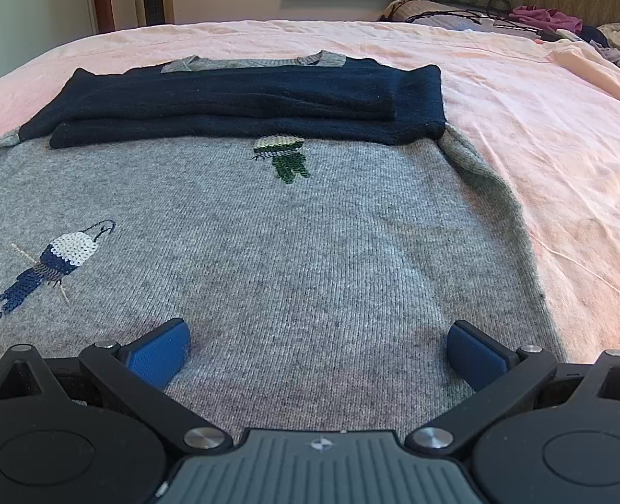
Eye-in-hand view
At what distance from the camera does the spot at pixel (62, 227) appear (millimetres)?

188mm

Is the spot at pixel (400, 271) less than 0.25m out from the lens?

yes

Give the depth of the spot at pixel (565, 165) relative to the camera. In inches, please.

9.1in

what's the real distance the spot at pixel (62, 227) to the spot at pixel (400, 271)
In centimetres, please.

18.2cm

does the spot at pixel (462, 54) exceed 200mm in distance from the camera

yes

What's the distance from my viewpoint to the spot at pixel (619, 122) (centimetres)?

30.5cm

